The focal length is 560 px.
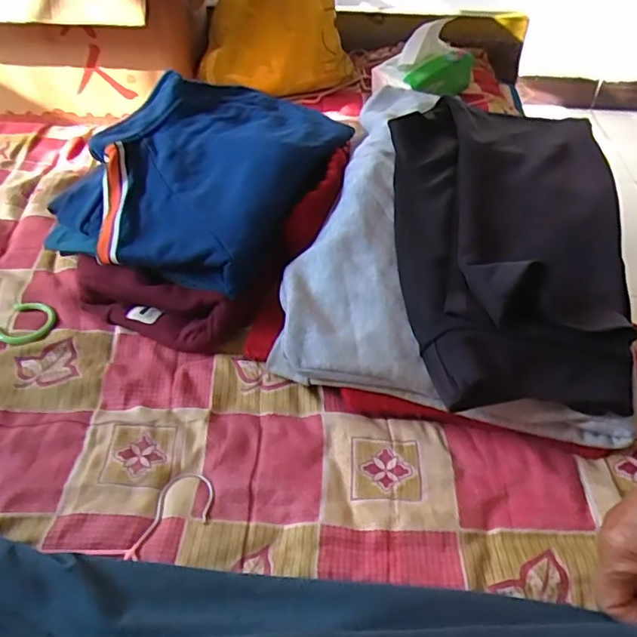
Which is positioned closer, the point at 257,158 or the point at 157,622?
the point at 157,622

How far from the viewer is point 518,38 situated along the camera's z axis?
3.491 ft

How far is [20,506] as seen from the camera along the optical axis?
42.7cm

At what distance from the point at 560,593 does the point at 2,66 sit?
0.911 m

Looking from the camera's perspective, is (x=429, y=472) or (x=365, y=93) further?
(x=365, y=93)

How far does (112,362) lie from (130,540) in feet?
0.588

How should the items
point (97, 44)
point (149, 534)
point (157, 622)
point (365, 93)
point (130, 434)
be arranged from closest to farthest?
point (157, 622)
point (149, 534)
point (130, 434)
point (97, 44)
point (365, 93)

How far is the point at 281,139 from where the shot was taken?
616 mm

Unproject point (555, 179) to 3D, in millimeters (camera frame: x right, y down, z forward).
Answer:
(253, -148, 597)

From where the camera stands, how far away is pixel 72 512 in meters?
0.428

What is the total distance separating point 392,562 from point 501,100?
2.773ft

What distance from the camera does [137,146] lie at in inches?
23.20

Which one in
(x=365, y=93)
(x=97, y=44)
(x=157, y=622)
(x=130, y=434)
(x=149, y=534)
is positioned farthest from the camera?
(x=365, y=93)

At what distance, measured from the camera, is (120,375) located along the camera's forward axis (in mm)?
516

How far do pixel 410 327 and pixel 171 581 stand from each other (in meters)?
0.267

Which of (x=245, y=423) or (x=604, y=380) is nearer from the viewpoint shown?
(x=604, y=380)

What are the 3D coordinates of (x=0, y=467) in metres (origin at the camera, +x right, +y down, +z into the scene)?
(-0.255, 0.120, 0.450)

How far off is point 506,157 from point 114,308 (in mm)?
456

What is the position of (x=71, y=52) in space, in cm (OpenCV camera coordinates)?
(-33.8, -36.4, 76.7)

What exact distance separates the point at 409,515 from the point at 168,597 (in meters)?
0.180

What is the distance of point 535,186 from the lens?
58.6 cm

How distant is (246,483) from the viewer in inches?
17.64

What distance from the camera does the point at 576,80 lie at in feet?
7.703
